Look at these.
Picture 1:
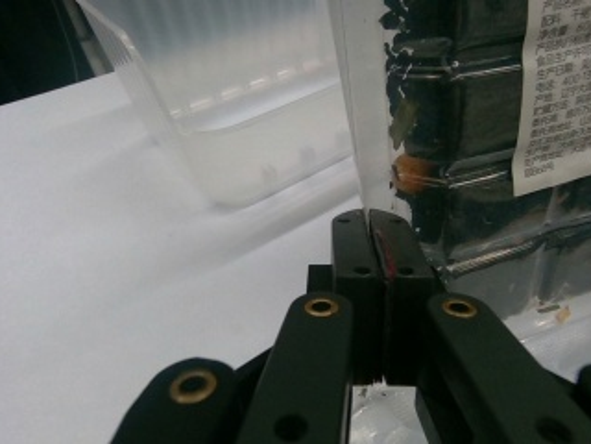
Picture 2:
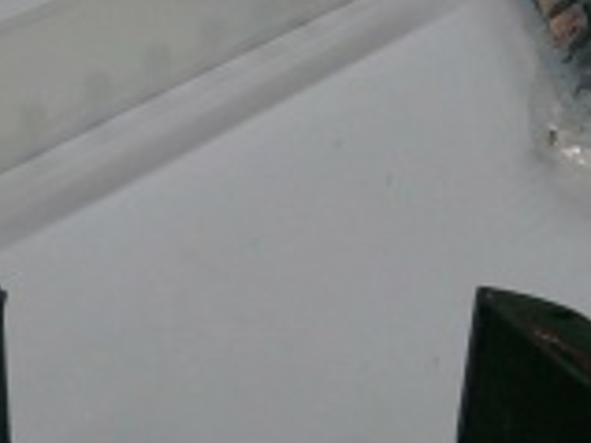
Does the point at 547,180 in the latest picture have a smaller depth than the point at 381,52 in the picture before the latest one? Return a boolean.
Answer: false
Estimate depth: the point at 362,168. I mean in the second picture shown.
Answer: 0.27 m
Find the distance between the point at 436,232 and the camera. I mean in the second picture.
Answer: 0.25 m
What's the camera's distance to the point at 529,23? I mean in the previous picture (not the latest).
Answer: 0.08 m
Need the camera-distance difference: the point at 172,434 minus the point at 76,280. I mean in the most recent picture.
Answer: -0.03 m
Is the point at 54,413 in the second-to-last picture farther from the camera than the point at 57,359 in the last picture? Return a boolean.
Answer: false
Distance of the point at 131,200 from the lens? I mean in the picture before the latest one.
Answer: 0.24 m
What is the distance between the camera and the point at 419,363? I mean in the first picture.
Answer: 0.08 m
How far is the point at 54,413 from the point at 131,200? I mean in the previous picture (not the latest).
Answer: 0.12 m
